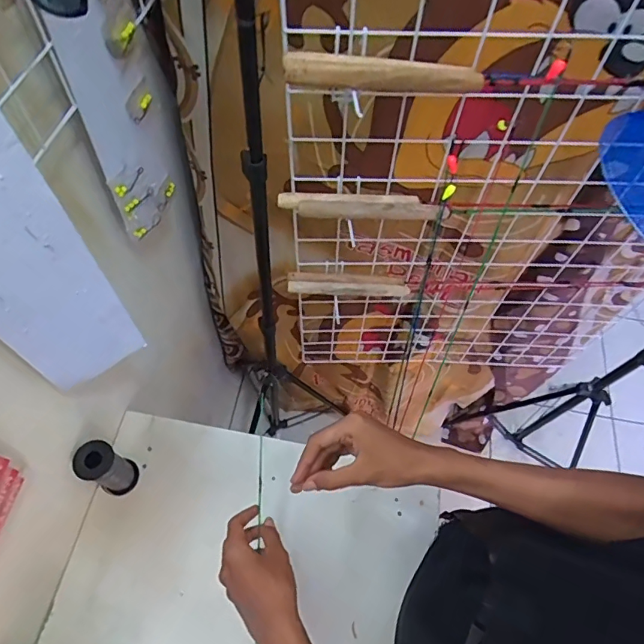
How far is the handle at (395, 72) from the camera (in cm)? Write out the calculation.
Edges: (283, 68), (483, 84)
Real size: about 17.9 cm
Size in pixels = sqrt((483 - 283)^2 + (84 - 68)^2) = 201 px
Focal length: about 470 px
Distance from the camera = focal length * real size / size in pixels = 470 * 17.9 / 201 = 41.9 cm
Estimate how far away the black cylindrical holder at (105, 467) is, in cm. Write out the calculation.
Edges: (75, 451), (137, 482)
Real size: about 9.3 cm
Size in pixels = sqrt((137 - 75)^2 + (482 - 451)^2) = 69 px
Distance from the camera = focal length * real size / size in pixels = 470 * 9.3 / 69 = 63.3 cm
